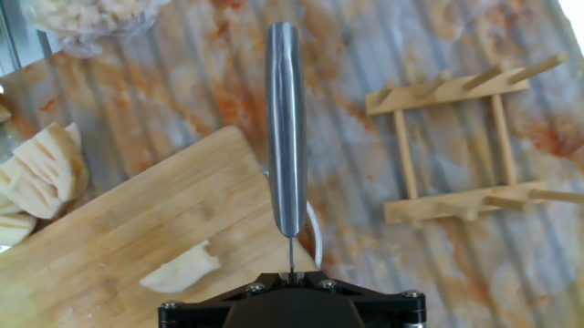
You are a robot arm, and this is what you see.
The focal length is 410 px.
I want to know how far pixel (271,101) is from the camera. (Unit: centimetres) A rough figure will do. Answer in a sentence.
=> In this image, the depth of pixel (271,101) is roughly 16 centimetres.
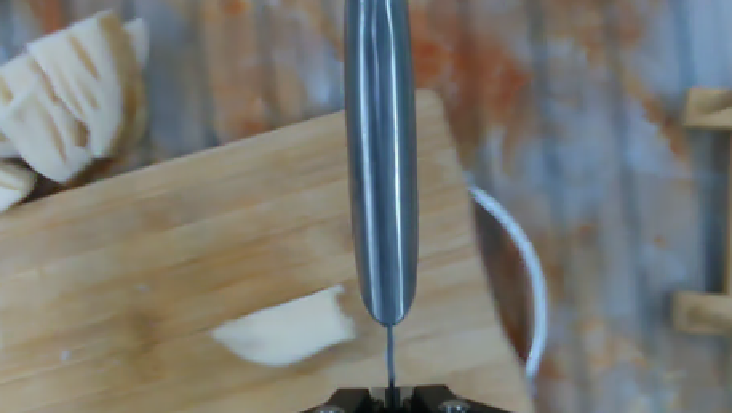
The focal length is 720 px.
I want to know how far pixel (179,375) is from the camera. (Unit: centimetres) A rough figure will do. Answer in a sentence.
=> In this image, the depth of pixel (179,375) is roughly 42 centimetres.
